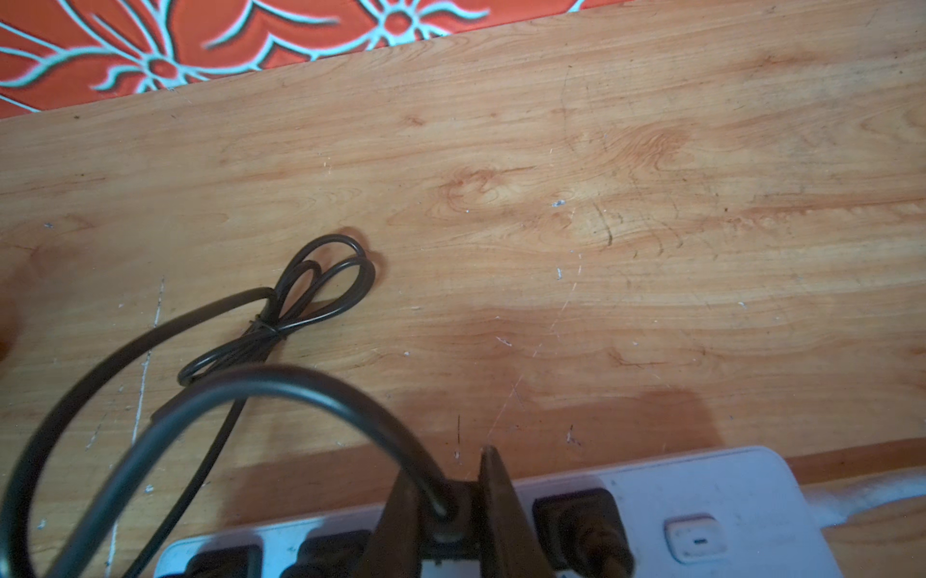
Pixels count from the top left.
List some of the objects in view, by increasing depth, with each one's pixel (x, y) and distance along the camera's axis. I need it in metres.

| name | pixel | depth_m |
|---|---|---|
| black power plug | [583, 532] | 0.088 |
| white power strip | [743, 511] | 0.107 |

